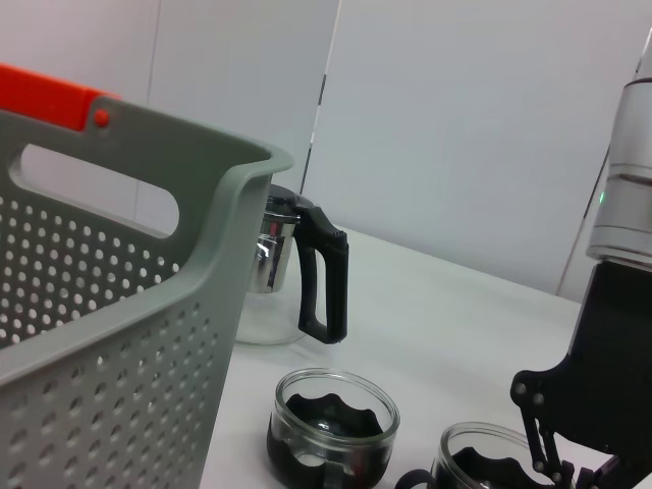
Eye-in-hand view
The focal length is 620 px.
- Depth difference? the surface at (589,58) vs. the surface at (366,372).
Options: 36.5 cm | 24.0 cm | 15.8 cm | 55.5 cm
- 24.0 cm
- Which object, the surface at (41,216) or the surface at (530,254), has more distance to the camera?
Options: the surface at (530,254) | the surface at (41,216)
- the surface at (530,254)
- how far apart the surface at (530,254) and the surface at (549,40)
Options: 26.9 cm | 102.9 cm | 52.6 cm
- 26.9 cm
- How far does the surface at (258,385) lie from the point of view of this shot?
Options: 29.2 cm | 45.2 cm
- 45.2 cm
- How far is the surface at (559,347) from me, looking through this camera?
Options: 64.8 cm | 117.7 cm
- 64.8 cm
